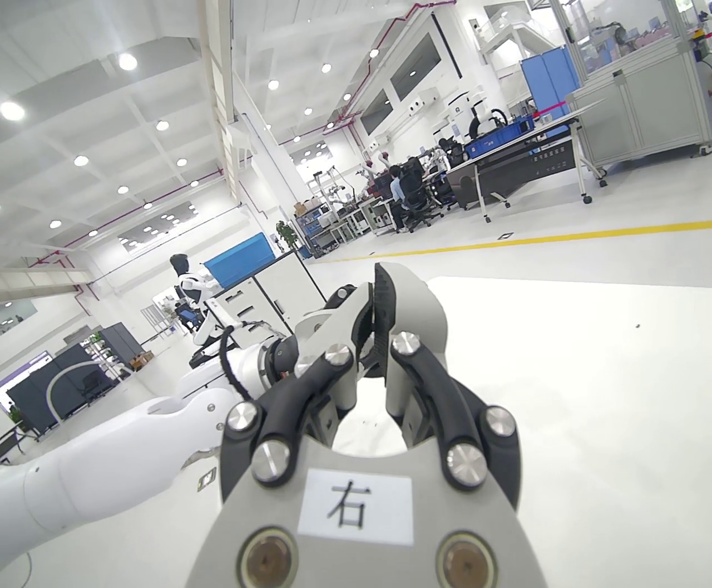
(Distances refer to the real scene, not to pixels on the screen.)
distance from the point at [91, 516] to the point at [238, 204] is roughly 7.40 m
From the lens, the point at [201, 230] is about 6.47 m away.
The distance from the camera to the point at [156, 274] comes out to 6.20 m.
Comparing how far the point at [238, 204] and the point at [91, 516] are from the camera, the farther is the point at [238, 204].
